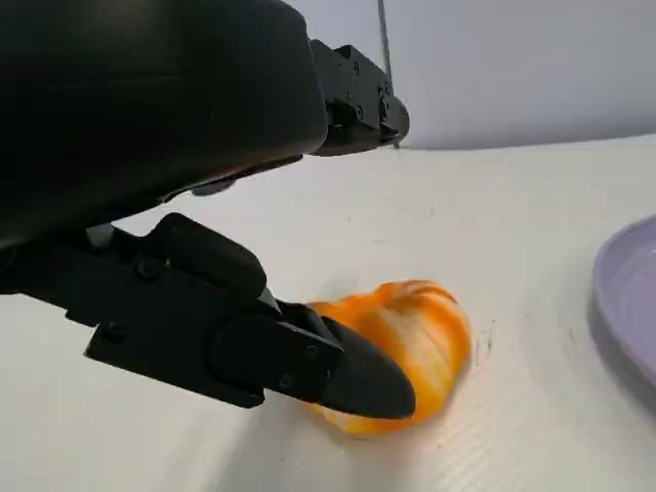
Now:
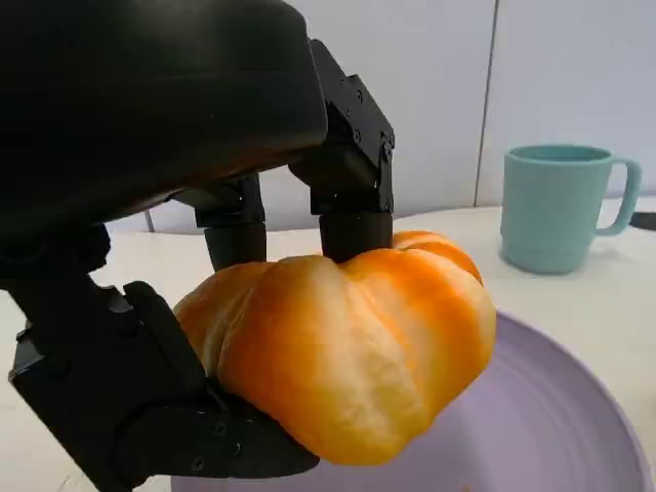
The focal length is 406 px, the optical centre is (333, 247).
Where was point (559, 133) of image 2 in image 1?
out of view
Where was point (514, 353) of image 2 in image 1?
out of view
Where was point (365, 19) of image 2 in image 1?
out of view
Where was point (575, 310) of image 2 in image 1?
out of view
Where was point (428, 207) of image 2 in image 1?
out of view
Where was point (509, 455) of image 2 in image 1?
out of view
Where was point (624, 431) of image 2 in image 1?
out of view
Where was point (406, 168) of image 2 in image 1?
out of view
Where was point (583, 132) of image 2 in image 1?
out of view
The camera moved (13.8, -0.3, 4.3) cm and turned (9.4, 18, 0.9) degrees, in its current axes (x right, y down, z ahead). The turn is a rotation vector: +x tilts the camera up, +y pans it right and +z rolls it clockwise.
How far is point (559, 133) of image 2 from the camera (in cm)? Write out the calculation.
Match in image 1: out of view, so can't triangulate
Depth ≈ 45.4 cm
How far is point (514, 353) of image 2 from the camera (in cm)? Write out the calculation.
Match in image 1: out of view, so can't triangulate
Depth ≈ 22.9 cm
